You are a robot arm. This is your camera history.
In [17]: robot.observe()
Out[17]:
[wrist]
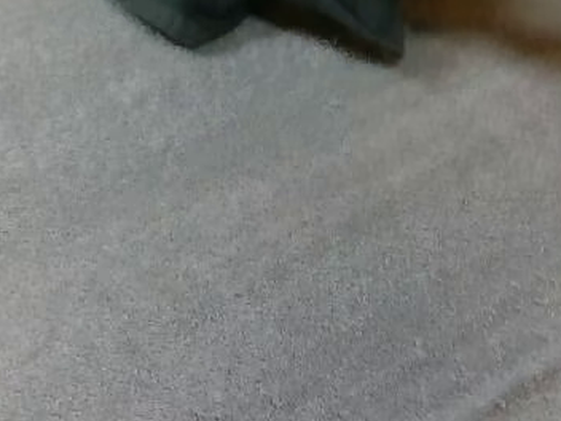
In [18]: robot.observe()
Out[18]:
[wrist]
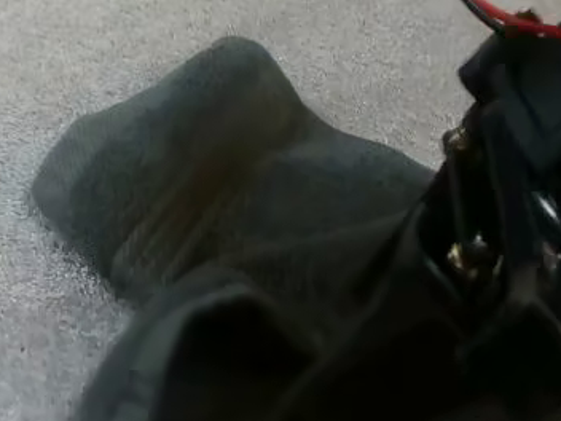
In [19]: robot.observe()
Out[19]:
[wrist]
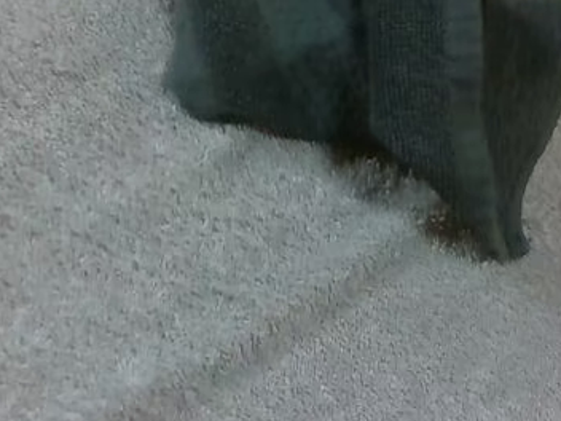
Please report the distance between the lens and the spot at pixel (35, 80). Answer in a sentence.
The spot at pixel (35, 80) is at a depth of 36.0 cm.
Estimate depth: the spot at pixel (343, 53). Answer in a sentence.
From the lens, the spot at pixel (343, 53) is about 37.0 cm away.
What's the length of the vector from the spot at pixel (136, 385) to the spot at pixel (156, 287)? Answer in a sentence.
From the spot at pixel (136, 385) to the spot at pixel (156, 287) it is 3.5 cm.
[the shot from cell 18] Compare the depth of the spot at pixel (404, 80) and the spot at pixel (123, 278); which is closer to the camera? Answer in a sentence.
Between the spot at pixel (404, 80) and the spot at pixel (123, 278), the one that comes first in depth is the spot at pixel (123, 278).
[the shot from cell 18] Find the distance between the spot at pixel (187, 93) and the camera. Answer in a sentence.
The spot at pixel (187, 93) has a depth from the camera of 42.2 cm.
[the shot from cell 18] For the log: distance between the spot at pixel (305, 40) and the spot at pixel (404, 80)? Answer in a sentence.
Taking depth into account, the spot at pixel (305, 40) and the spot at pixel (404, 80) are 5.1 cm apart.
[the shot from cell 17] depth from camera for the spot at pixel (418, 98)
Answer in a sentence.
The spot at pixel (418, 98) lies at roughly 59.0 cm from the camera.
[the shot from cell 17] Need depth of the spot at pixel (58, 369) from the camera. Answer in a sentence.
The spot at pixel (58, 369) appears at a camera distance of 43.7 cm.
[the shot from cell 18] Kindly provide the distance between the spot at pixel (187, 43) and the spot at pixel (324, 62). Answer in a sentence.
The actual distance between the spot at pixel (187, 43) and the spot at pixel (324, 62) is close to 6.5 cm.
